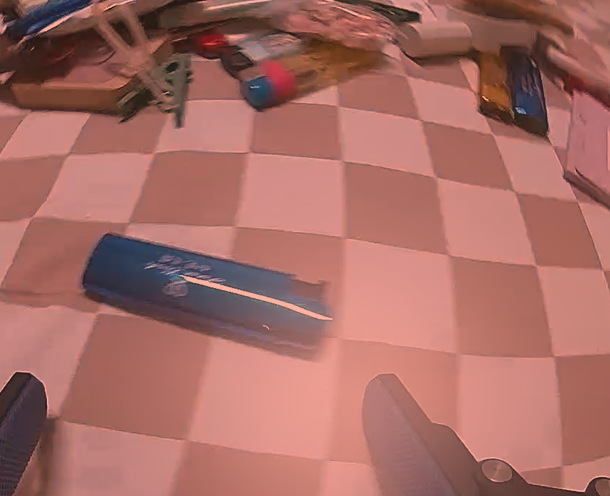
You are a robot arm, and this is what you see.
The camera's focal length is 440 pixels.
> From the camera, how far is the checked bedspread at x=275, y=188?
Its depth is about 16.9 cm.
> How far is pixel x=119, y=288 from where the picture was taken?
Roughly 12.8 cm.
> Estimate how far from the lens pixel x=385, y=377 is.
Estimated at 11.3 cm.
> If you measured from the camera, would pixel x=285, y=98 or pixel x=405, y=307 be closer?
Pixel x=405, y=307, by the look of it.
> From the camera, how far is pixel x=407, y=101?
21.1 cm, roughly.
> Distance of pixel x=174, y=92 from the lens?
Somewhere near 19.1 cm.
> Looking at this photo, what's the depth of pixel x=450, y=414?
12.3 cm or so.
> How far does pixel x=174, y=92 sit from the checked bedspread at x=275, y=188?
It's about 7.2 cm.
